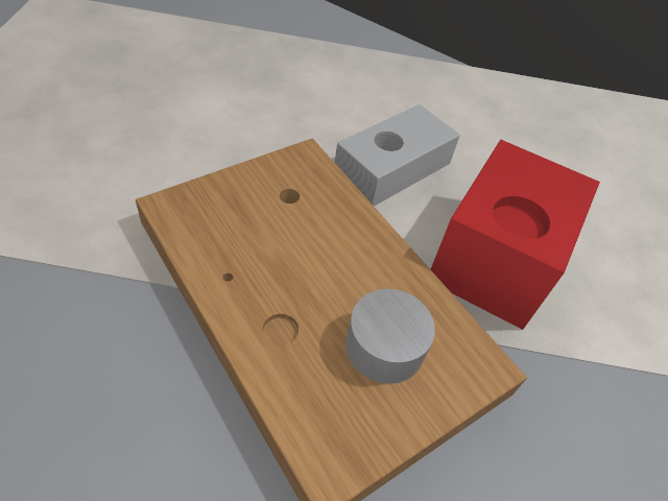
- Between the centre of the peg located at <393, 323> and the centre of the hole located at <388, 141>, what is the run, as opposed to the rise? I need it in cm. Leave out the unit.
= 14.6
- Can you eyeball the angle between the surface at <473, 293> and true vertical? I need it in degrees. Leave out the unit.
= 0
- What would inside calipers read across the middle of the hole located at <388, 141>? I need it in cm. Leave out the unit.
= 1.9
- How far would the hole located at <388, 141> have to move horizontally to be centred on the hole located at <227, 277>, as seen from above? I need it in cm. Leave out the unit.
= 14.2
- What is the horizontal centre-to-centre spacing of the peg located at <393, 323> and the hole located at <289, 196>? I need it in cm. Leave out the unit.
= 10.9
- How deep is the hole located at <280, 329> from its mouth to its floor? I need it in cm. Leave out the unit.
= 0.4
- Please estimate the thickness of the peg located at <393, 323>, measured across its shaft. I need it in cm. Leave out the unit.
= 3.8
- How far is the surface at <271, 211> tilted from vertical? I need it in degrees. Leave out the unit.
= 90
